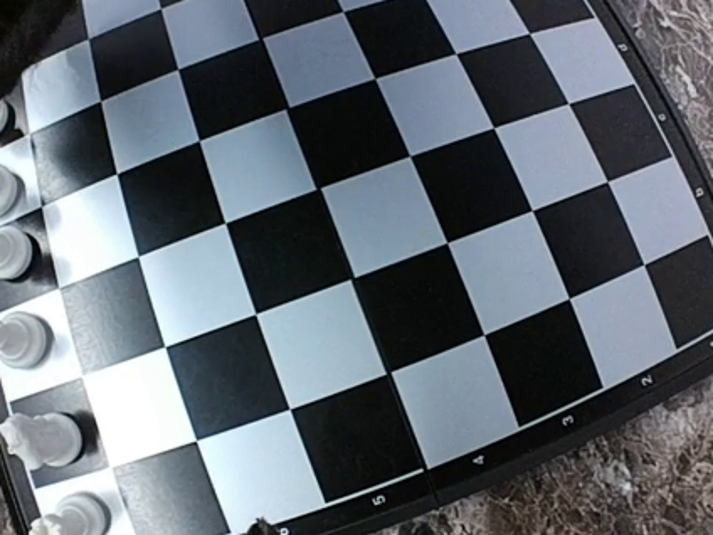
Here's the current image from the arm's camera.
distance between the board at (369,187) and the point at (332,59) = 50 mm
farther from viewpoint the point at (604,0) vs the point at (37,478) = the point at (604,0)
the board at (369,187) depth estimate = 187 mm
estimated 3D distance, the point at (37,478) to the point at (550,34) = 245 mm
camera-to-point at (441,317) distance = 179 mm
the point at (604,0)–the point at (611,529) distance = 204 mm
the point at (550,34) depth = 200 mm
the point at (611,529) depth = 181 mm
